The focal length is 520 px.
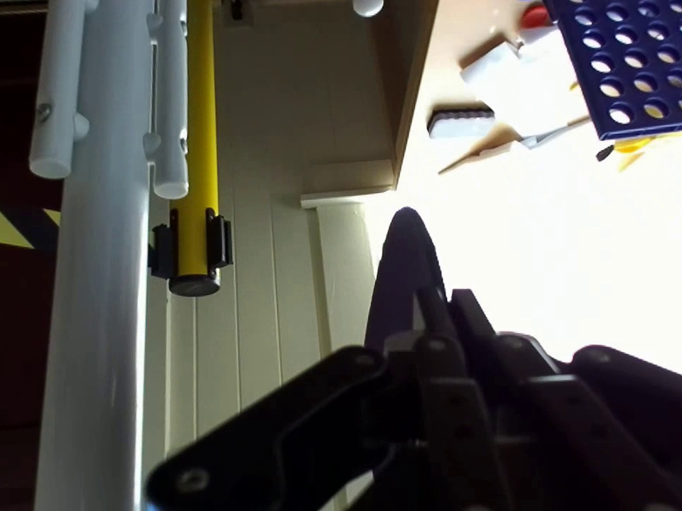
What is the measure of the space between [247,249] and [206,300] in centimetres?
13.7

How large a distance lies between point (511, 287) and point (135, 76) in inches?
39.60

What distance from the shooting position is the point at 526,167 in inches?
40.66

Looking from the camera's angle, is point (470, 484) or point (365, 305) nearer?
point (470, 484)

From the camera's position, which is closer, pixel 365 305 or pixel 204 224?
pixel 204 224

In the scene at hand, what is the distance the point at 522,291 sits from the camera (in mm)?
1136

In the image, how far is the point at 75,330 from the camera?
21.3cm

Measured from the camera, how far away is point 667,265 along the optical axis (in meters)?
1.170

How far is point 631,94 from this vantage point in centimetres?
52.6

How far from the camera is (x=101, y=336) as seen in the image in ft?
0.704

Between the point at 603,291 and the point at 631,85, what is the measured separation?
723mm

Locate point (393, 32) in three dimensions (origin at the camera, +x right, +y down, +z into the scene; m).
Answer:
(0.129, -0.552, 1.289)

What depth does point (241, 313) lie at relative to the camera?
1061mm

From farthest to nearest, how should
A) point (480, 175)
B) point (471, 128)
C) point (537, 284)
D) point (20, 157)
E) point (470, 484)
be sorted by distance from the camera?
1. point (20, 157)
2. point (537, 284)
3. point (480, 175)
4. point (471, 128)
5. point (470, 484)

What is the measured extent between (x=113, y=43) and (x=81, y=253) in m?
0.116

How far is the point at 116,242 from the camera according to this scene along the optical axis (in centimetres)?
23.1

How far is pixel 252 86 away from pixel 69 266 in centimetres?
113.2

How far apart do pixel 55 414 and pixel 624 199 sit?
51.02 inches

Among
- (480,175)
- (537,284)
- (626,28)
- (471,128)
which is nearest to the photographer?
(626,28)

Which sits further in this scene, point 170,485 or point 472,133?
point 472,133

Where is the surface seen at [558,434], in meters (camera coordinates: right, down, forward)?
(0.037, 0.031, 0.088)

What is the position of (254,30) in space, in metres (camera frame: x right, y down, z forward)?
(-0.218, -0.571, 1.333)

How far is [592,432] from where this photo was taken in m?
0.087
